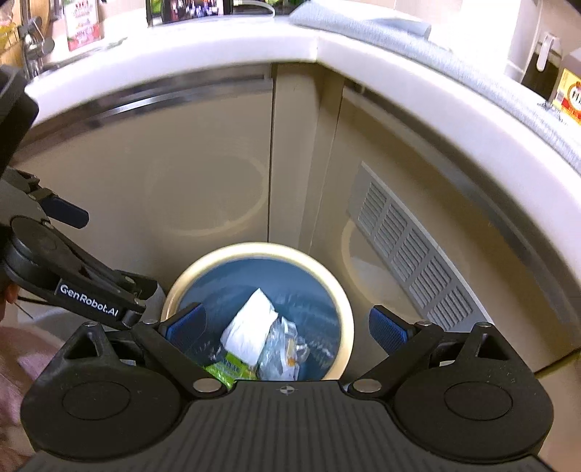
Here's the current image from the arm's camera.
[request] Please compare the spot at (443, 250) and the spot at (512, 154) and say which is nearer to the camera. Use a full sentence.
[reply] Of the spot at (443, 250) and the spot at (512, 154), the camera is closer to the spot at (512, 154).
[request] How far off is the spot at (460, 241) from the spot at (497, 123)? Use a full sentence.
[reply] The direct distance between the spot at (497, 123) and the spot at (460, 241) works out to 4.4in.
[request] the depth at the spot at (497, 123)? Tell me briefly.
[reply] The depth at the spot at (497, 123) is 4.9in.
